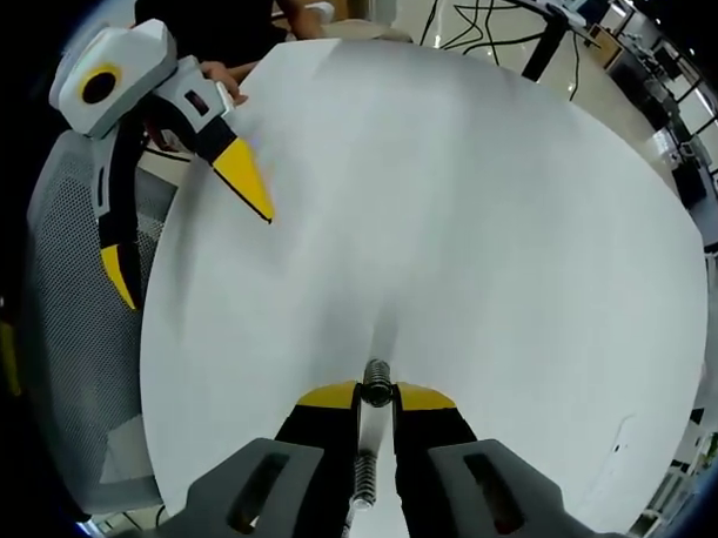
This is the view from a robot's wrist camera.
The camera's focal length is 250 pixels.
distance from the spring at x=374, y=375 to the point at x=400, y=260 (cm): 8.8
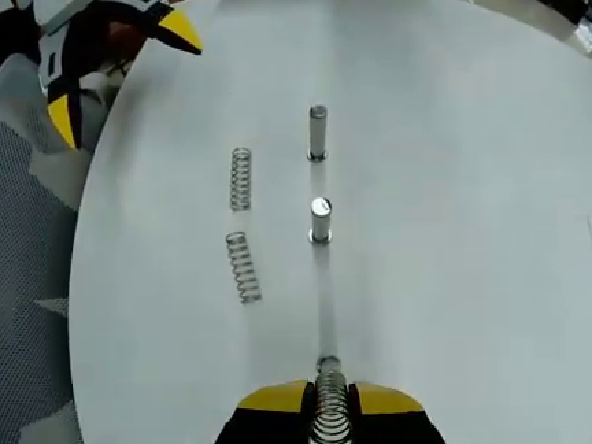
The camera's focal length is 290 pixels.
distance from the point at x=358, y=276 to the spring at x=330, y=410 (cm): 11.7
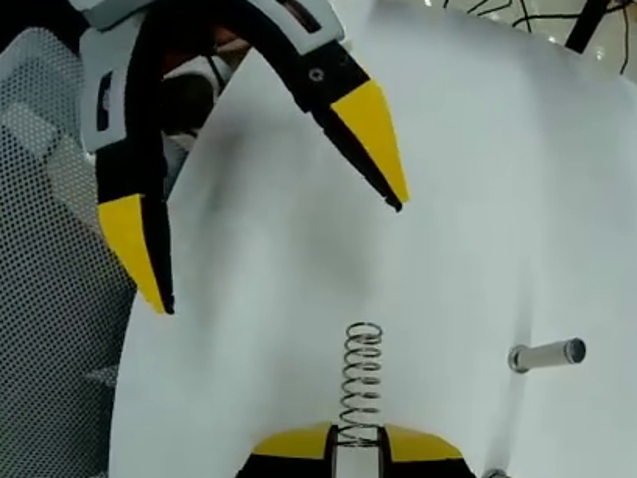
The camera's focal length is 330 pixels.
distance from the point at x=435, y=198 to the point at x=228, y=117 (cm): 17.6
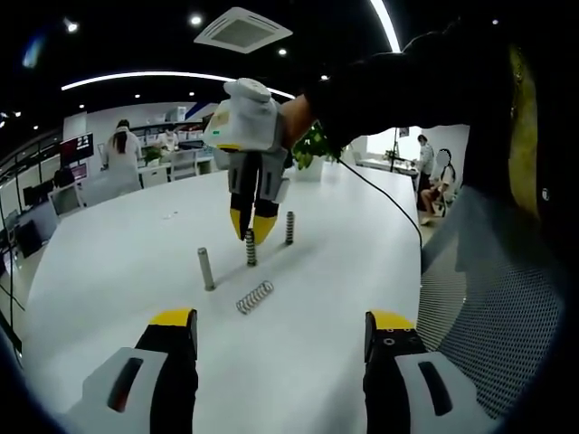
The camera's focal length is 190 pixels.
distance from the spring at x=251, y=249 to the point at x=300, y=268 (cm): 7.9
